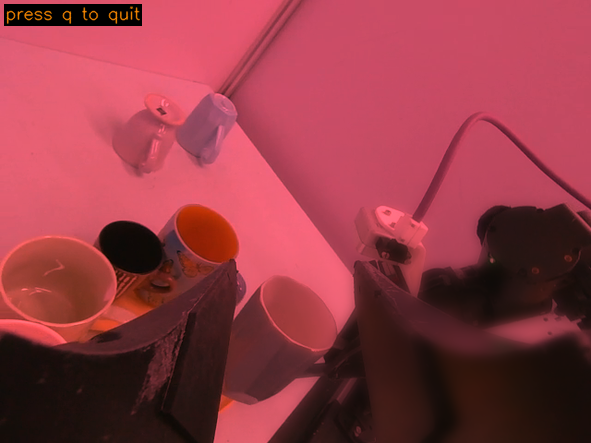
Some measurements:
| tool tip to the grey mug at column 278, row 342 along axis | 2.9 centimetres |
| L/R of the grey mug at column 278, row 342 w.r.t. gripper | left |
